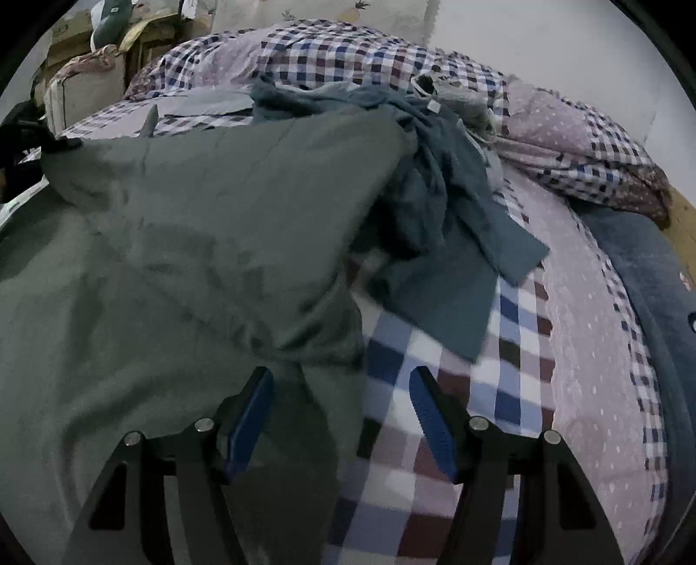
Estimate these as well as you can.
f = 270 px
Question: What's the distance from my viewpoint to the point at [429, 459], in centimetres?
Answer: Close to 11.9 centimetres.

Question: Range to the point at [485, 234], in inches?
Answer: Close to 9.1 inches.

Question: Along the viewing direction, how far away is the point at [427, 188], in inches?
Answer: It's about 7.7 inches away.

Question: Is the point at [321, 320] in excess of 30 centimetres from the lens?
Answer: No

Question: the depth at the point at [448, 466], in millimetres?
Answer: Around 63 millimetres.

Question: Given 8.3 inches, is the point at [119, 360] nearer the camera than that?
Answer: Yes

